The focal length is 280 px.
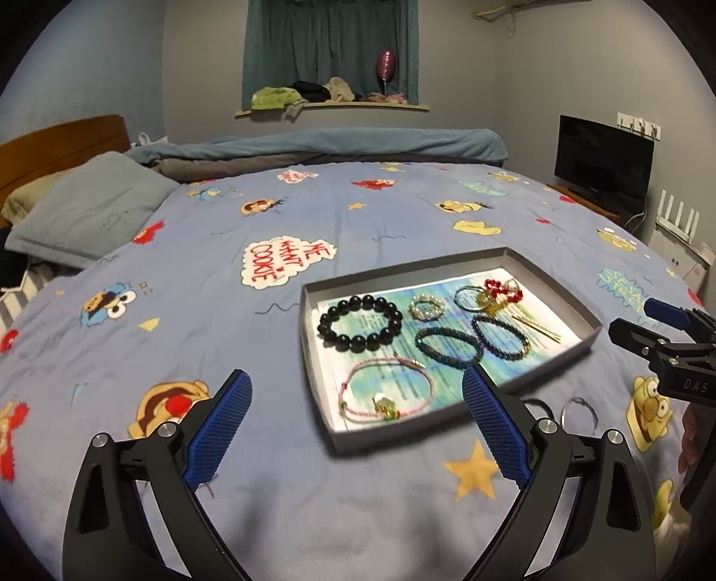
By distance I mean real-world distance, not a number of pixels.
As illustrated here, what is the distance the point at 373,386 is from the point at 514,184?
970mm

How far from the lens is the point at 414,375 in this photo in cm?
23.7

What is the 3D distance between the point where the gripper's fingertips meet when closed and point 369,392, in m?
0.106

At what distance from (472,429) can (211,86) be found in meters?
2.553

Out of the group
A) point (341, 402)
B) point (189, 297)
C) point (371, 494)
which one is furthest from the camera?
point (189, 297)

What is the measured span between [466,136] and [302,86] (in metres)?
1.613

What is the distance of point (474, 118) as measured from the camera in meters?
2.036

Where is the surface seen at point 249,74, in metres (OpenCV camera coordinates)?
(-0.865, -1.752, 1.536)

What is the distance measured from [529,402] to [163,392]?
343 millimetres

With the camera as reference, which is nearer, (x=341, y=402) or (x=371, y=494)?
(x=371, y=494)

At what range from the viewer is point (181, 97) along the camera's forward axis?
1461 millimetres

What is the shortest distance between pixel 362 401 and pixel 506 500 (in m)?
0.146

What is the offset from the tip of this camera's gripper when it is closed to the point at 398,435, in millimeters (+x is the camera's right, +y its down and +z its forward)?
(30, 67, 49)

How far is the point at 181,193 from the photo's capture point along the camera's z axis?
78.7 cm

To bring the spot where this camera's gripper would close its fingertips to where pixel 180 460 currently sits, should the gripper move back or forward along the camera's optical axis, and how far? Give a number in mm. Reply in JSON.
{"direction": "back", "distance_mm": 75}

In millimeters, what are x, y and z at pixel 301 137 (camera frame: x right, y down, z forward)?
(-242, -674, 1026)

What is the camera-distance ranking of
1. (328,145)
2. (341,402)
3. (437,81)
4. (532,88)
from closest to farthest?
(341,402) < (328,145) < (532,88) < (437,81)

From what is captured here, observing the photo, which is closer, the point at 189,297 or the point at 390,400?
the point at 390,400

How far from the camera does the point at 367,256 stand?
41.8cm

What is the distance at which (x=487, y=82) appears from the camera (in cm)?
180.2

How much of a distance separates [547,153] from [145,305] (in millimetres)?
2282

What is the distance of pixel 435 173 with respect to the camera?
92.6 centimetres

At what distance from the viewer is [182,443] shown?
62mm

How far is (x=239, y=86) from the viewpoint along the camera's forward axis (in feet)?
5.170

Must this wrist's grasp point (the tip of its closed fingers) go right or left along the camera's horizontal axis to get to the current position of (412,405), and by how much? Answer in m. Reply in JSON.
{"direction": "right", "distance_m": 0.045}

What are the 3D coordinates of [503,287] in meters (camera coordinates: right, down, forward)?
(0.195, -0.011, 0.333)

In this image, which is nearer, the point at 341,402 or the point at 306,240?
the point at 341,402
